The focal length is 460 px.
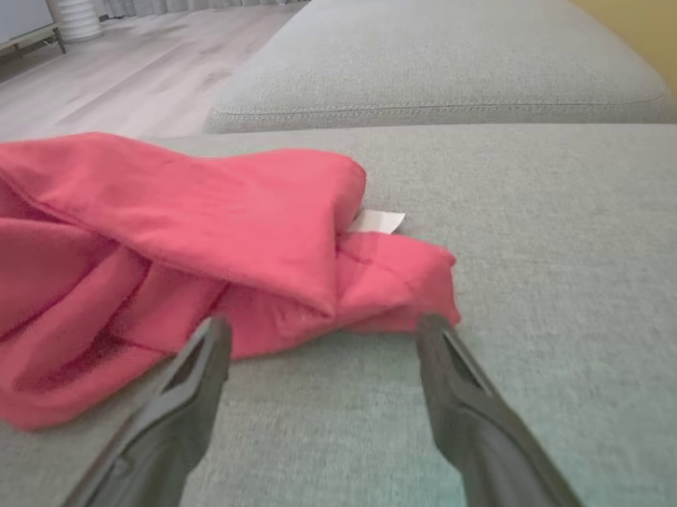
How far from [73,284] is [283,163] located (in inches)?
4.22

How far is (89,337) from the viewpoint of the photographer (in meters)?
0.15

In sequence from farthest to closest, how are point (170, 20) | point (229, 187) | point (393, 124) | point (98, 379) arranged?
1. point (170, 20)
2. point (393, 124)
3. point (229, 187)
4. point (98, 379)

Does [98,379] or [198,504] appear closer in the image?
[198,504]

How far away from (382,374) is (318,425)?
29mm

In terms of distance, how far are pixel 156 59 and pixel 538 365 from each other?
2.56 meters

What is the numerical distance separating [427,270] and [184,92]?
185.7cm

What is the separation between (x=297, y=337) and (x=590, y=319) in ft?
0.36

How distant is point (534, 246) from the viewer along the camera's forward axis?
20.9 centimetres

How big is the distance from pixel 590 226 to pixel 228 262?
0.17 metres

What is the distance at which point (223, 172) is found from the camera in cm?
20.5

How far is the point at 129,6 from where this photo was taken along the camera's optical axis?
348.0 cm

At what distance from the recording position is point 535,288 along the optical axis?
7.32 inches

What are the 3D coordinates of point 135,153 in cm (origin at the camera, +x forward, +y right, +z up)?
(18.5, -8.2, 4.0)

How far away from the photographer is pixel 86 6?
2845 millimetres

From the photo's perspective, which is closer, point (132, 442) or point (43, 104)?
point (132, 442)

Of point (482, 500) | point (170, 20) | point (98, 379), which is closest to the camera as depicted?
point (482, 500)

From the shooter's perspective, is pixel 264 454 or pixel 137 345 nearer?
pixel 264 454

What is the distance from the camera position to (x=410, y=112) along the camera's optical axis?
516mm

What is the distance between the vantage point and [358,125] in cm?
52.7

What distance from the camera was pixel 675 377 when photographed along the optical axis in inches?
5.91

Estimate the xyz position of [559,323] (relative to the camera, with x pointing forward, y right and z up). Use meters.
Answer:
(0.171, 0.081, -0.026)

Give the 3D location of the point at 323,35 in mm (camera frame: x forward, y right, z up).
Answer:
(682, -22, 310)
